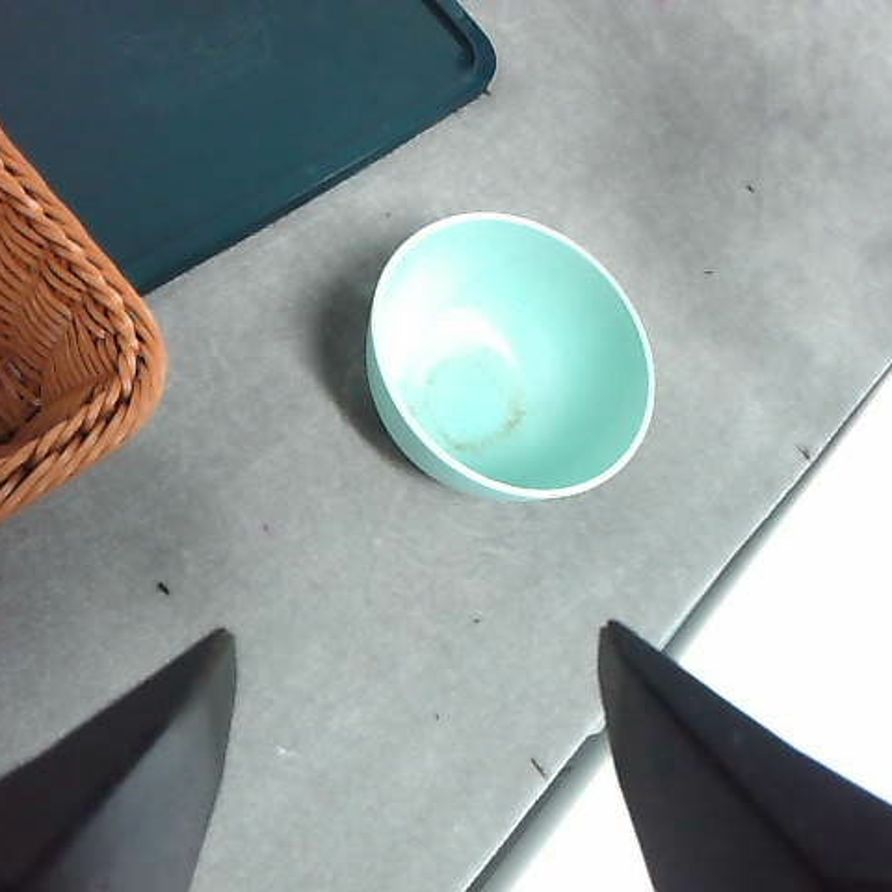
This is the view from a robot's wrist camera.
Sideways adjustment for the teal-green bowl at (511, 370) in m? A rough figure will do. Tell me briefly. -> Approximately 0.04 metres to the right.
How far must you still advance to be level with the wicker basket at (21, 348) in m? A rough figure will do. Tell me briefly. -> 0.19 metres along the approach axis.
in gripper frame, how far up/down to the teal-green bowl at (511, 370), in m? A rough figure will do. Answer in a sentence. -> Move the gripper 0.03 metres down.
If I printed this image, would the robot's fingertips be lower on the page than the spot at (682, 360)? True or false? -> True.
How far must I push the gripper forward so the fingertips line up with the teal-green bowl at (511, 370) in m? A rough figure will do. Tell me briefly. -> 0.27 metres ahead.
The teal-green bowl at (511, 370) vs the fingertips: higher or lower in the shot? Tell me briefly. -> The teal-green bowl at (511, 370) is higher in the shot.
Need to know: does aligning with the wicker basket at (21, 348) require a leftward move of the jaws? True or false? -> True
